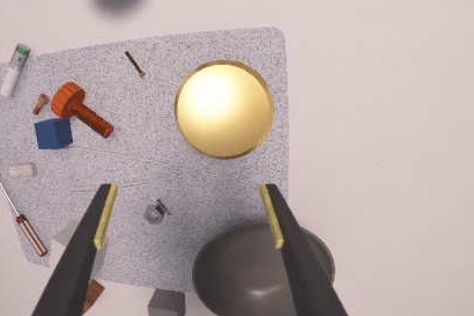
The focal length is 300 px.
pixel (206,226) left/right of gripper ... right
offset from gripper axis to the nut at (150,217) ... 4.4 centimetres to the left, 15.5 centimetres down
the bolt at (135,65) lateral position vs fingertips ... 5.2 centimetres to the left
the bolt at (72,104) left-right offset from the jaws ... 11.8 centimetres to the left
